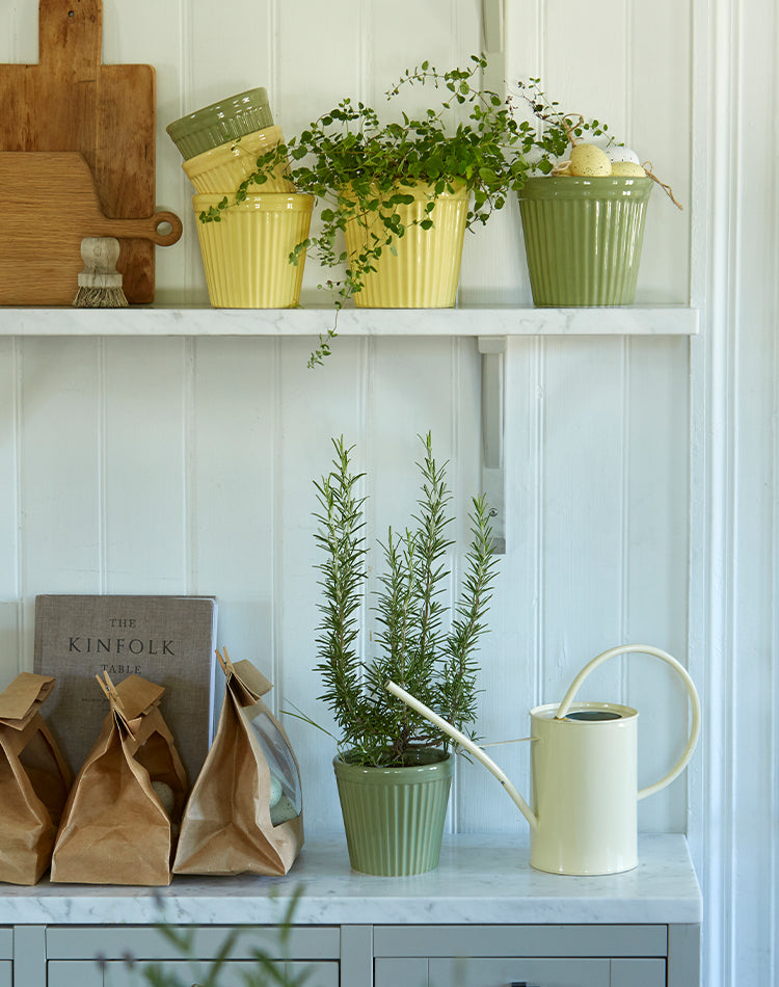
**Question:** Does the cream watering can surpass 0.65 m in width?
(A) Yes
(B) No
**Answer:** (B) No

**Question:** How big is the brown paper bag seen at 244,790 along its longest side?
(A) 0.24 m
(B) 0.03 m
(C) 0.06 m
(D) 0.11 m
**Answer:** (A) 0.24 m

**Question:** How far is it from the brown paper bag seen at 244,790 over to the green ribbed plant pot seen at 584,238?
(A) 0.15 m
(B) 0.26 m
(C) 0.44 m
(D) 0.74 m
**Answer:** (D) 0.74 m

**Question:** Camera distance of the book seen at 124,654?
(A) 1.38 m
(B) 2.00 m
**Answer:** (B) 2.00 m

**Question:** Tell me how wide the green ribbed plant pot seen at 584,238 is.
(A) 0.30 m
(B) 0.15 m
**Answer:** (B) 0.15 m

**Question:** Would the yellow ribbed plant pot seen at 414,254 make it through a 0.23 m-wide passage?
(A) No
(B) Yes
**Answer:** (B) Yes

